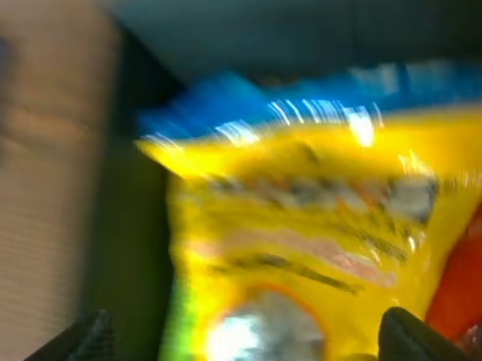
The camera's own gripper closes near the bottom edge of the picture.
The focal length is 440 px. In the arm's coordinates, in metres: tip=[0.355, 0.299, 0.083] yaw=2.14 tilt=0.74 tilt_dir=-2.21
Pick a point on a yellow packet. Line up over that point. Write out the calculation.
Yellow packet: pixel (322, 209)
Spot straight below the gripper: (292, 327)
Offset right in the image ≈ 0.012 m
Offset up in the image ≈ 0.039 m
Image right, in the arm's axes = (cos(yaw), sin(yaw)) = (cos(2.14), sin(2.14)) = (-0.539, 0.842)
Image up, in the arm's axes = (-sin(yaw), cos(yaw)) = (-0.842, -0.539)
Move = offset right × image right + offset up × image up = 0.012 × (-0.539, 0.842) + 0.039 × (-0.842, -0.539) = (-0.039, -0.011) m
New position = tip + move = (0.355, 0.299) + (-0.039, -0.011) = (0.316, 0.288) m
Distance to move = √((-0.039)² + (-0.011)²) = 0.041 m
Lined up to begin with (within 0.02 m)? 0.041 ≥ 0.02, so no
